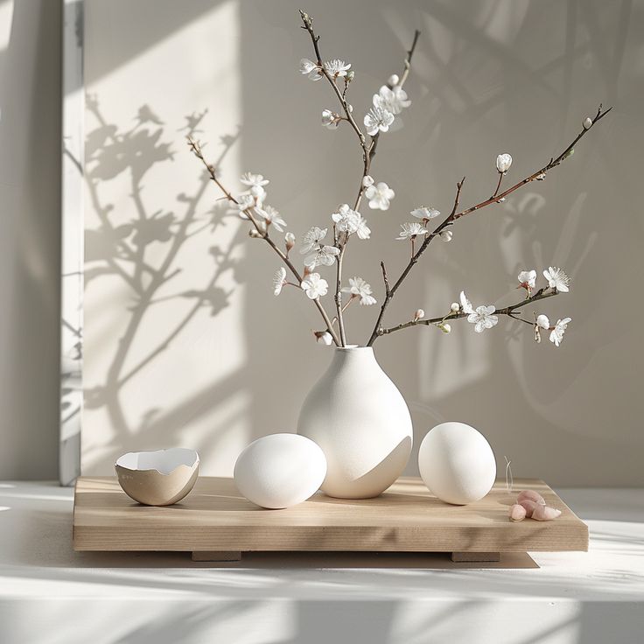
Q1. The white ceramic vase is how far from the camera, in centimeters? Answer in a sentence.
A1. The camera is 98.9 centimeters from the white ceramic vase.

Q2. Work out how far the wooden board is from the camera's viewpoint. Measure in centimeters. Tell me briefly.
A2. Estimated at 92.9 centimeters.

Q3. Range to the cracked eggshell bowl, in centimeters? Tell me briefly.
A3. Roughly 95.2 centimeters from the viewpoint.

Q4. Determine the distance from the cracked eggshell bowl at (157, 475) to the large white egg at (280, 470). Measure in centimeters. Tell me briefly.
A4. Roughly 8.7 centimeters.

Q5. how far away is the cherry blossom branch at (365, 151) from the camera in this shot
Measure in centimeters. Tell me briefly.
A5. Roughly 101.7 centimeters from the viewpoint.

